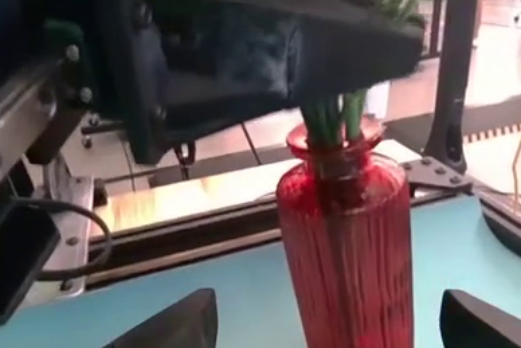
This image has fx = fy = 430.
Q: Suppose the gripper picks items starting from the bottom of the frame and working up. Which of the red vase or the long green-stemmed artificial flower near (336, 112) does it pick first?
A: the red vase
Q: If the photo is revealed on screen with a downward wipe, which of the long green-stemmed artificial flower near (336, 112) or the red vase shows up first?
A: the long green-stemmed artificial flower
